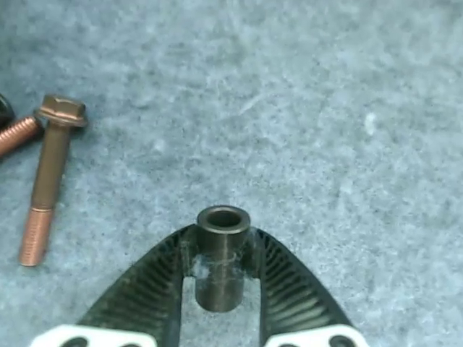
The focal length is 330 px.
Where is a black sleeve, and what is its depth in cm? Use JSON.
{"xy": [222, 285], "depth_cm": 11.3}
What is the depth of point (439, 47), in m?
0.142
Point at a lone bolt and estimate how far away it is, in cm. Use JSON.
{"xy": [49, 181], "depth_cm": 13.7}
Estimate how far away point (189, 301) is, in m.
0.150
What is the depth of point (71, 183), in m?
0.145
